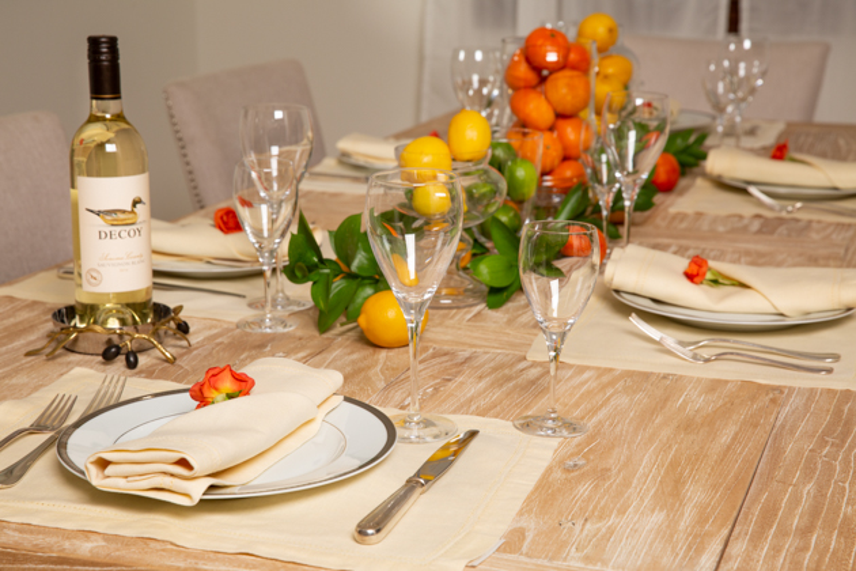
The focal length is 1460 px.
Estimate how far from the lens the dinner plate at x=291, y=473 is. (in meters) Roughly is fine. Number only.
1.13
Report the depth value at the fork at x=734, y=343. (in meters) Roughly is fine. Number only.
1.48
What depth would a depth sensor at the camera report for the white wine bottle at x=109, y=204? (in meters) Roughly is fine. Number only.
1.40
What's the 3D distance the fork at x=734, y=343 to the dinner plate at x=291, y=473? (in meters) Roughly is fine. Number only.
0.55
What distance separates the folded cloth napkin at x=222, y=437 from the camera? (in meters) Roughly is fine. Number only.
1.11
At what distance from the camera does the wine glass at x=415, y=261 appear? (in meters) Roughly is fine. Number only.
1.20
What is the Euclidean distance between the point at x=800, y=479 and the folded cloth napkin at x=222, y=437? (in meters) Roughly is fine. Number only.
0.46
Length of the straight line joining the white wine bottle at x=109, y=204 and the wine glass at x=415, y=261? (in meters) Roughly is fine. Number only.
0.36
